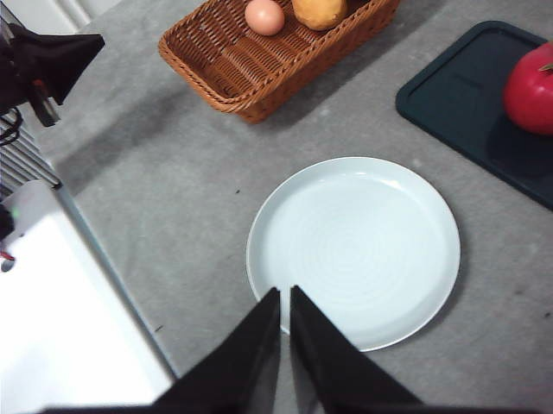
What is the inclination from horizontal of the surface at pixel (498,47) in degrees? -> 1
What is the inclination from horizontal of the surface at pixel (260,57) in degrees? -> 1
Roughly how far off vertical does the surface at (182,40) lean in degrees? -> 14
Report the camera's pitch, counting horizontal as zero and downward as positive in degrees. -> 57
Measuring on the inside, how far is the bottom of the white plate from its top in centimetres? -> 1.4
